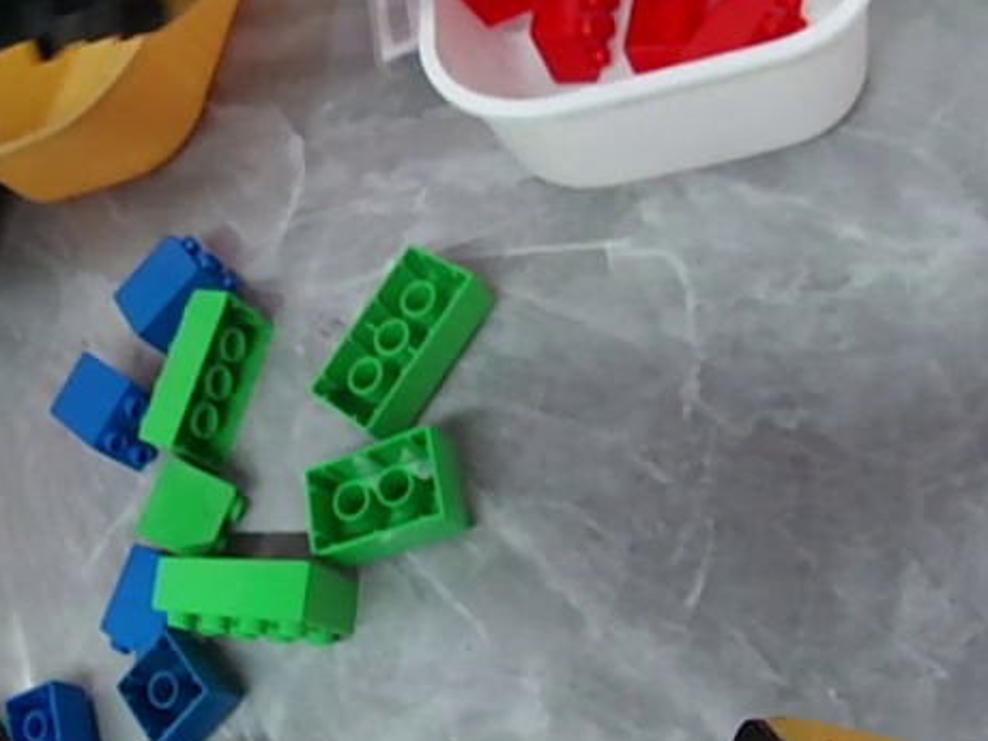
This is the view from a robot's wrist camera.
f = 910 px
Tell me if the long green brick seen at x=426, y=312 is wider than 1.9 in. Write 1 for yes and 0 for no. 0
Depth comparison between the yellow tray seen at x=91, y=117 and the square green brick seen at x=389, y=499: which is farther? The yellow tray.
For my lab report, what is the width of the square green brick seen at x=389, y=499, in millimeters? Around 36 mm.
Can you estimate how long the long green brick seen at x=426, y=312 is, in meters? Around 0.063 m.
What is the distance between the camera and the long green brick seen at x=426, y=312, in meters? Around 0.309 m.
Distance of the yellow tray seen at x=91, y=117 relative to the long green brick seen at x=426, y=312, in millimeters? Around 203 mm.
